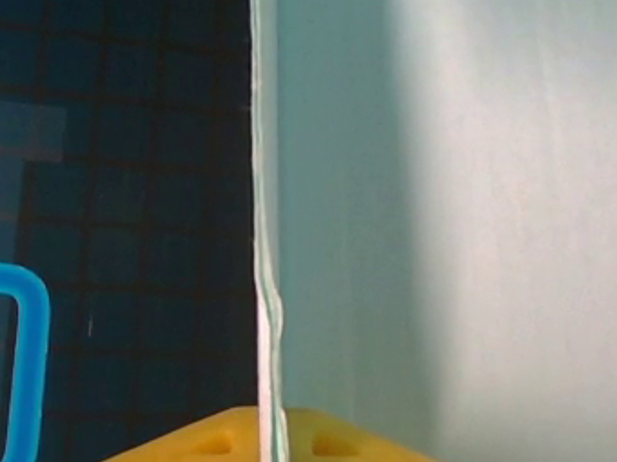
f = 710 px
- Along the viewing direction, how far away is pixel (x=46, y=149)? Measure in m. Round it.
- 0.41 metres
- Along the viewing direction, how far away is pixel (x=62, y=13)? Measure in m. Round it.
- 0.41 metres
- Along the viewing direction, how far away is pixel (x=224, y=316)? Measure in m. Round it.
- 0.43 metres
